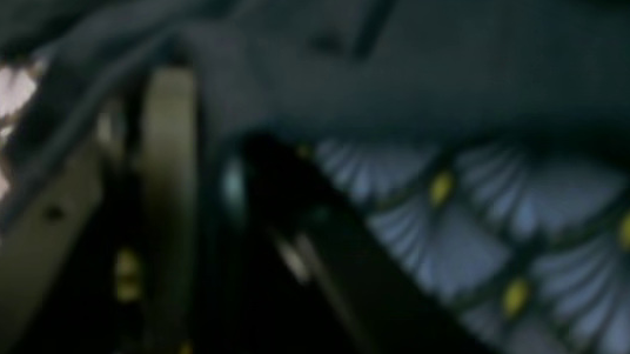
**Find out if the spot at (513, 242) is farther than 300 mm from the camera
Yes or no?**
no

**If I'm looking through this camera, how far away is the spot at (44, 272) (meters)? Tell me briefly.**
Measured from the camera, the spot at (44, 272) is 0.068 m away.

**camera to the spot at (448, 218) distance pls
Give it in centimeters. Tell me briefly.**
The spot at (448, 218) is at a depth of 16.1 cm.

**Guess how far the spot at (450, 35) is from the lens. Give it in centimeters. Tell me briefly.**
The estimated depth of the spot at (450, 35) from the camera is 17.0 cm.

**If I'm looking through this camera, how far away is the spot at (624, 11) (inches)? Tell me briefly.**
Seen from the camera, the spot at (624, 11) lies at a depth of 6.1 in.

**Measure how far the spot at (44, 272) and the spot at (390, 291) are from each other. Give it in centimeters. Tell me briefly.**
The distance separating the spot at (44, 272) and the spot at (390, 291) is roughly 3.8 cm.

